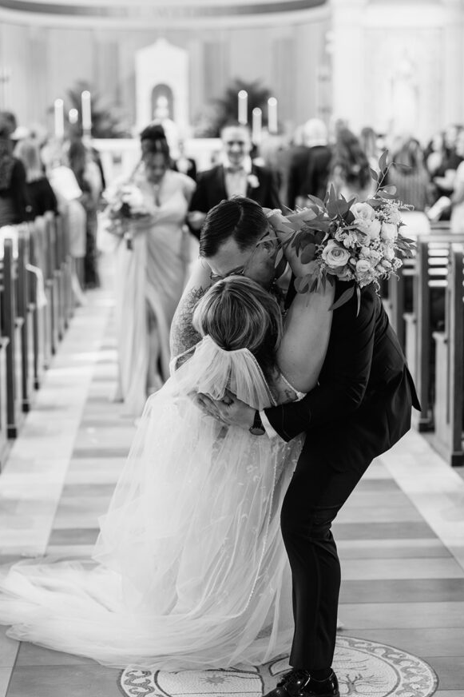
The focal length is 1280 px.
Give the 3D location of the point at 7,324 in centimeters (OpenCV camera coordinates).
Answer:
(-119, -12, 675)

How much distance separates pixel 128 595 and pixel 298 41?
19.7 meters

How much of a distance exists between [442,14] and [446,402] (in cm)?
1397

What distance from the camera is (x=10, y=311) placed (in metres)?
6.71

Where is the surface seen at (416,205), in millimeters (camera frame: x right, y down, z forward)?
(1622, -1260, 11211)

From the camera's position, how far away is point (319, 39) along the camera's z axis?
21541 millimetres

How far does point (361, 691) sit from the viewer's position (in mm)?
3401

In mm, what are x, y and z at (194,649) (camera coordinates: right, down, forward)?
(-105, 845, 3580)

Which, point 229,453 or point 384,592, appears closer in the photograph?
point 229,453

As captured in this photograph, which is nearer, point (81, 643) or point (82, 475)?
point (81, 643)

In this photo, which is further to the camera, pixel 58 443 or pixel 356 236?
pixel 58 443

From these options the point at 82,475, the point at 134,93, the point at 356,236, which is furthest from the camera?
the point at 134,93

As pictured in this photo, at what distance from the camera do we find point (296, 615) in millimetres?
3293

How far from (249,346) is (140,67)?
20736 mm

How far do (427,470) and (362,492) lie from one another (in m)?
0.52

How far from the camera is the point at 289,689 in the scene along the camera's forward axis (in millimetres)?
3255

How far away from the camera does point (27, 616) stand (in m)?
3.93

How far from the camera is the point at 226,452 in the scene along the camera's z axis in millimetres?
3581

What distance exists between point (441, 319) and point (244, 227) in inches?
156

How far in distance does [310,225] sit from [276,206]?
4.35 metres

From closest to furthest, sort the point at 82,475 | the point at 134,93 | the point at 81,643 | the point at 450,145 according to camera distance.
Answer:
the point at 81,643
the point at 82,475
the point at 450,145
the point at 134,93

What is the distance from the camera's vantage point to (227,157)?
732 cm

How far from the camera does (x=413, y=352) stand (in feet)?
23.9
